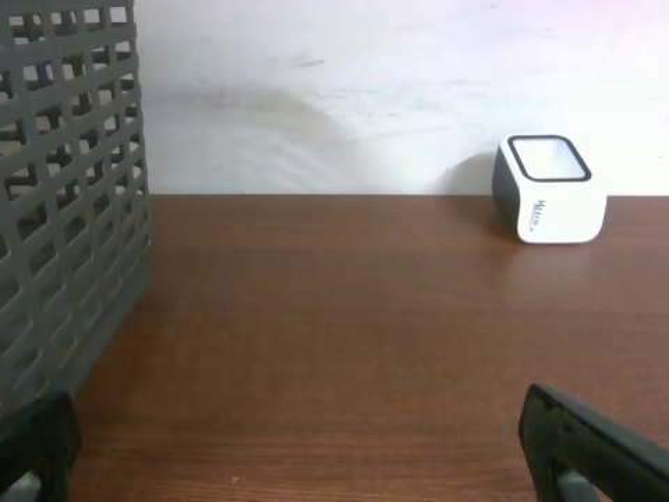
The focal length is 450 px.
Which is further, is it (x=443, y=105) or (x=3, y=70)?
(x=443, y=105)

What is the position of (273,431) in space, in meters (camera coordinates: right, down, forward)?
(-0.040, 0.117, 0.290)

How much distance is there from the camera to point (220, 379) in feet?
1.073

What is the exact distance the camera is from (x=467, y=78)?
1.834ft

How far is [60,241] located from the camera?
26.1 centimetres

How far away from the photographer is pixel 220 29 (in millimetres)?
534

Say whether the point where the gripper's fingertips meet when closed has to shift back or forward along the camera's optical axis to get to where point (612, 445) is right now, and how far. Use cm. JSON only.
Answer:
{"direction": "back", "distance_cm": 2.1}

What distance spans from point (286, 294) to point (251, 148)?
0.866 ft

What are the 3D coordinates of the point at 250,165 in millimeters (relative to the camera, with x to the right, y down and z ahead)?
(-116, -118, 616)

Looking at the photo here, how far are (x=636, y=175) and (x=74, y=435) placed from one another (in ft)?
2.300

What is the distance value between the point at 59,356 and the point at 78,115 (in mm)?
156

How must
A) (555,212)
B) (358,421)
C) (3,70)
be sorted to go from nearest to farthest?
(3,70), (358,421), (555,212)

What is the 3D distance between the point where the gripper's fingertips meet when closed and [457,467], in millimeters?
217

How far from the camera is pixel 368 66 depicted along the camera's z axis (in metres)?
0.553

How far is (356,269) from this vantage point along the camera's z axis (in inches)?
18.20

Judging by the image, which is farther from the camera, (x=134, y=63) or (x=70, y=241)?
(x=134, y=63)

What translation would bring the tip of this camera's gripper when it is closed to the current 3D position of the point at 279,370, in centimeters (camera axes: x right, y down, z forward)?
(-3.4, 5.6, 24.4)

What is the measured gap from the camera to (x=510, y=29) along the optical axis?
1.747 ft

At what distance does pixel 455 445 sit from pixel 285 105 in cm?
44.4

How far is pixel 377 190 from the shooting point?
63.0cm

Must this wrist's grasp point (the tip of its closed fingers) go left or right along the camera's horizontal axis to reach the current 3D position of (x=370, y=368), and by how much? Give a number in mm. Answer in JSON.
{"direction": "right", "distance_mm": 34}

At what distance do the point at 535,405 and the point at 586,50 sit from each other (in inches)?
22.72

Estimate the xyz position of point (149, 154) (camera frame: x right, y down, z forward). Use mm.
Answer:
(-256, -134, 609)

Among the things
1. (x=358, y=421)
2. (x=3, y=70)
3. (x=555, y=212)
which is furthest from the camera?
(x=555, y=212)

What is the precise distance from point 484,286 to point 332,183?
0.269m

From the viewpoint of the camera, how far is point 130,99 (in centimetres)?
33.7

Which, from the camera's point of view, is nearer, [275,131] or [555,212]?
[555,212]
